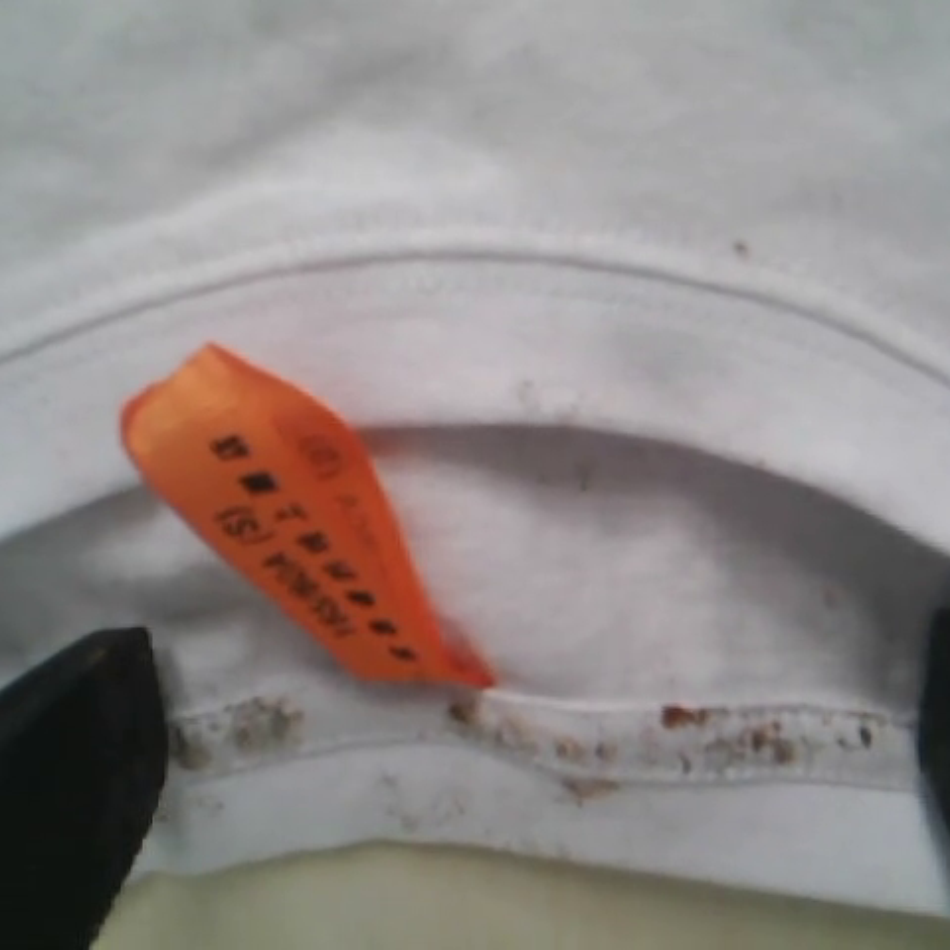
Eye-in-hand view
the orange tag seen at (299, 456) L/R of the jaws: left
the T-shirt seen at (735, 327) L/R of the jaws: right
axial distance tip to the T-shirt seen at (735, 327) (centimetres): 0.9
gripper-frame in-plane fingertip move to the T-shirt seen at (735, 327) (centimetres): right by 2.2 / up by 4.4
